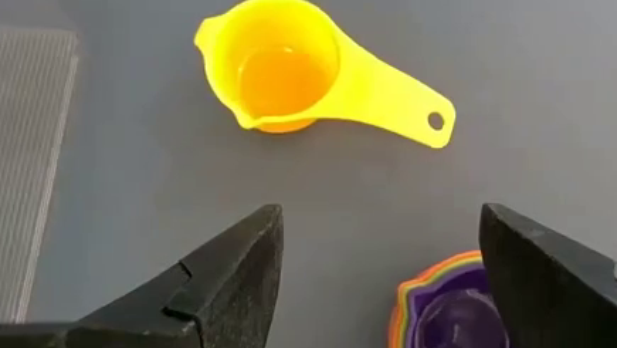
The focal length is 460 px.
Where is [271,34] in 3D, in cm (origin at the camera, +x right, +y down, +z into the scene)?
(-2.1, -8.0, 26.8)

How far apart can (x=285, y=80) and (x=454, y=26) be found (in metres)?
0.11

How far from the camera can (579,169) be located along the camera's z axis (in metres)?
0.26

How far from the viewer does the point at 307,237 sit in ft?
0.83

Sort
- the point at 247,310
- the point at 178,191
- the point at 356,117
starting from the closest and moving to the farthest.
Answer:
1. the point at 247,310
2. the point at 356,117
3. the point at 178,191

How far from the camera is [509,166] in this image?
0.26m

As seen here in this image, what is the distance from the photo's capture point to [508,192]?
10.03 inches

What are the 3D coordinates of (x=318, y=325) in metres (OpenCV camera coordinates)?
(0.006, 0.078, 0.242)

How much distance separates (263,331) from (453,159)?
7.66 inches

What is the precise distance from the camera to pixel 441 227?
0.25 meters

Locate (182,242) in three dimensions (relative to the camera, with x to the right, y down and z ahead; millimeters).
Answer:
(-66, 36, 255)

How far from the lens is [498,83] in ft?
0.89

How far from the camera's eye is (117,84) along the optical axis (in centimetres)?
27.9

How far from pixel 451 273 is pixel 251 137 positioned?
134mm

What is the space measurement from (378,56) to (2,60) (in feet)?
0.72

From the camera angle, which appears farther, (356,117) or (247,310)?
(356,117)

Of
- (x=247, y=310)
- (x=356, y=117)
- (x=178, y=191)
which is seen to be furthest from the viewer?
(x=178, y=191)

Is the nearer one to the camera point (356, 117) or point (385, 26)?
point (356, 117)

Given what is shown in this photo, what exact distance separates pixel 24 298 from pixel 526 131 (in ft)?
0.94

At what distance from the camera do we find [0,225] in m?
0.26

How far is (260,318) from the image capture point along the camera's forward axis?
0.297ft

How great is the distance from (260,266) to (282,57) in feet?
0.67
